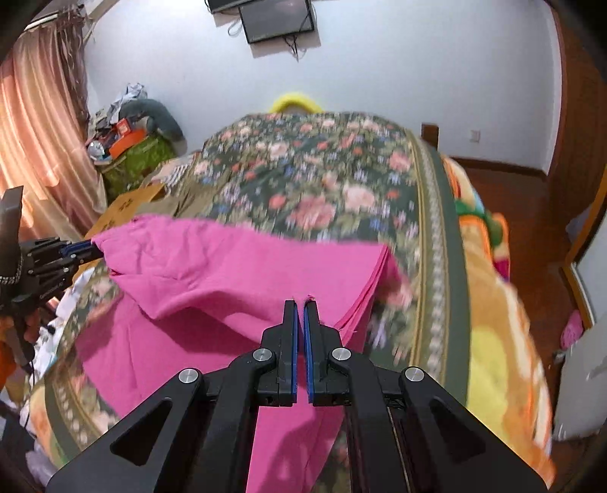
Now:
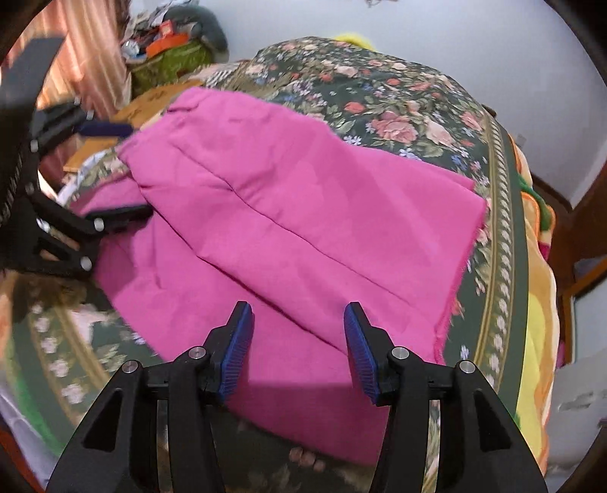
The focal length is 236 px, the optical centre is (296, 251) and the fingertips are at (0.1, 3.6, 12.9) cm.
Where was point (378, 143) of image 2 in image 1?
[298, 234]
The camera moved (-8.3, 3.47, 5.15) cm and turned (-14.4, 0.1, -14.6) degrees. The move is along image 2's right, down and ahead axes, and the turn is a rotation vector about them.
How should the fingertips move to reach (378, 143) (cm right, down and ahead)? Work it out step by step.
In image 1: (298, 234)
Lens distortion: too large to triangulate
Depth ≈ 24.9 cm
Right of the camera ≈ 9.9 cm
Down from the camera ≈ -13.0 cm
Offset = (right, down, depth) − fingertips = (9.9, -13.0, 24.9) − (0.1, 3.6, 12.9) = (9.8, -16.6, 12.0) cm
Between the fingers? no
